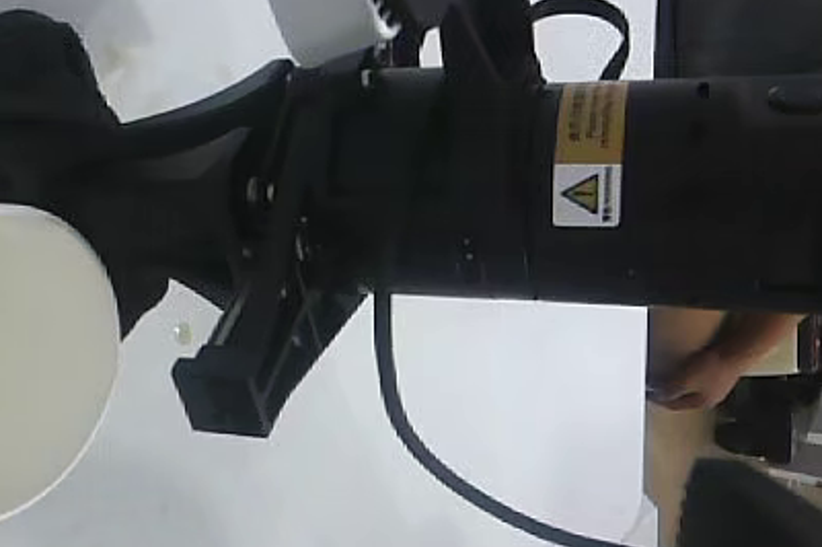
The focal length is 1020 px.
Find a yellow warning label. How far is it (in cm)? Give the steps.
Pixel: (590, 157)
Endpoints: (584, 226), (593, 83)
Size in pixels = √((593 - 584)² + (226 - 83)²) = 143 px
True size ≈ 3.2 cm
Distance = focal length × true size / size in pixels = 1020 × 3.2 / 143 = 22.8 cm
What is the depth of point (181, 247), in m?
0.251
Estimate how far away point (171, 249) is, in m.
0.253
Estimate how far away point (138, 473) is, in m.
0.370
